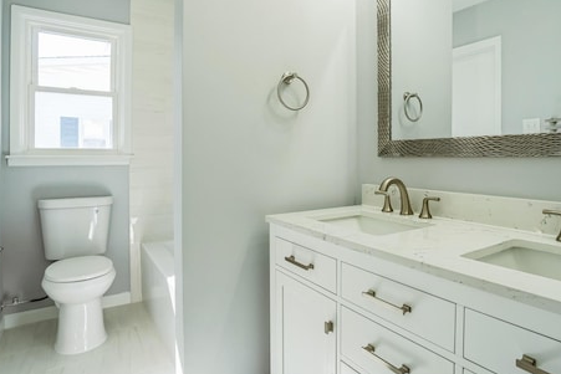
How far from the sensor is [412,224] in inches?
52.5

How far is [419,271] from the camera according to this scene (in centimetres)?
82

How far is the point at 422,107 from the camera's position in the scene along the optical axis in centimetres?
146

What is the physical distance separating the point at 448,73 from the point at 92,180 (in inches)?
102

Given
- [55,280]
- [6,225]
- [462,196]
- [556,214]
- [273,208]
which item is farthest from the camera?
[6,225]

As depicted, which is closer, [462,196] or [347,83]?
[462,196]

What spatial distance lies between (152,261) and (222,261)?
1.14 metres

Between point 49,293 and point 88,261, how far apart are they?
278mm

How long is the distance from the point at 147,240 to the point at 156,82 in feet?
4.30

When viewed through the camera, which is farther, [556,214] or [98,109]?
[98,109]

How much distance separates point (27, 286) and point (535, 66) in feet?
10.8

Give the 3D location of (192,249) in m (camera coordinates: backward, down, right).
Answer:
(-1.44, 0.25, -0.35)

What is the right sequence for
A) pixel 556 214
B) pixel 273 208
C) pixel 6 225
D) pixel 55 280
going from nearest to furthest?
pixel 556 214 < pixel 273 208 < pixel 55 280 < pixel 6 225

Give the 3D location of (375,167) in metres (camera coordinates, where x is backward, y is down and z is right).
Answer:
(-1.73, -0.11, 0.52)

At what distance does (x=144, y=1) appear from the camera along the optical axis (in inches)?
110

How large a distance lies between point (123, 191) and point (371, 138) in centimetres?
206

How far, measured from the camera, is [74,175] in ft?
8.81

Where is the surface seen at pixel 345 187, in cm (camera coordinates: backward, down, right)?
(-181, 0, 37)

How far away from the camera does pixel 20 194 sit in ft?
8.45

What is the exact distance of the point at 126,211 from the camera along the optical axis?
287cm

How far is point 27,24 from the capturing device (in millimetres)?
2533

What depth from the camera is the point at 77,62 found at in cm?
272

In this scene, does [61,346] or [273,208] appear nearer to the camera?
[273,208]
